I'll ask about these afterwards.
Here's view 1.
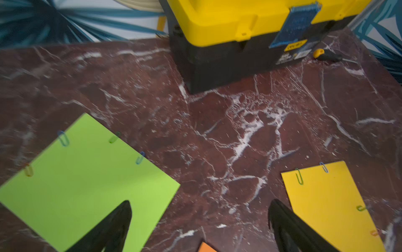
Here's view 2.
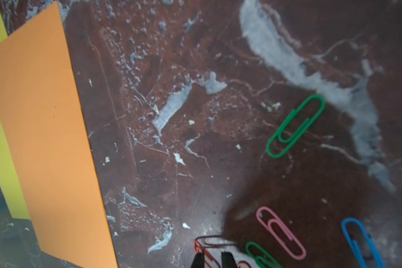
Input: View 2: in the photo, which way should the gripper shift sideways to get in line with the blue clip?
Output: right
